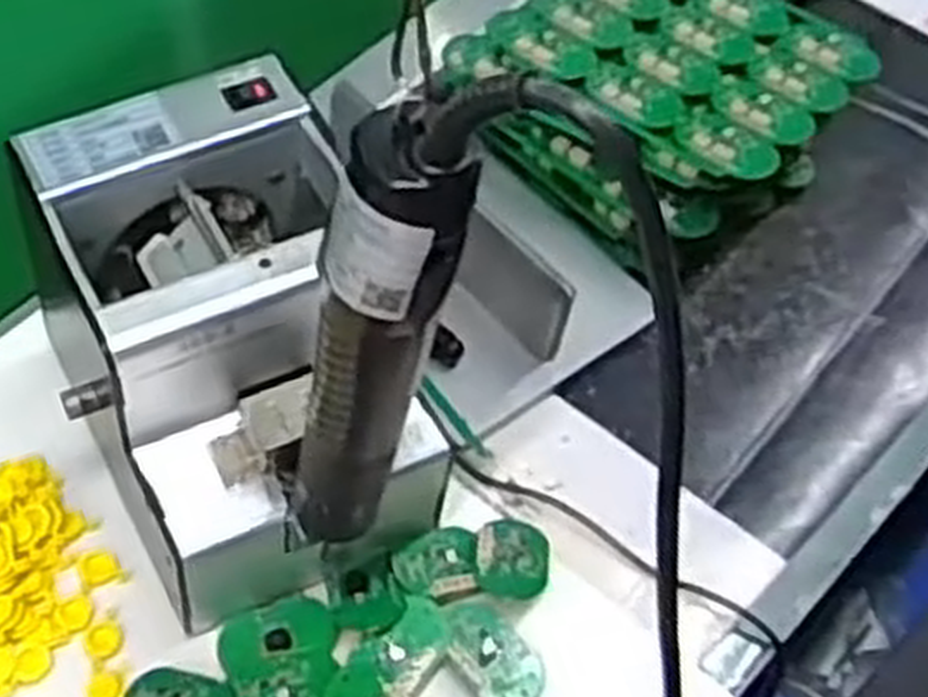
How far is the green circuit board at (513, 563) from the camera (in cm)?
59.9
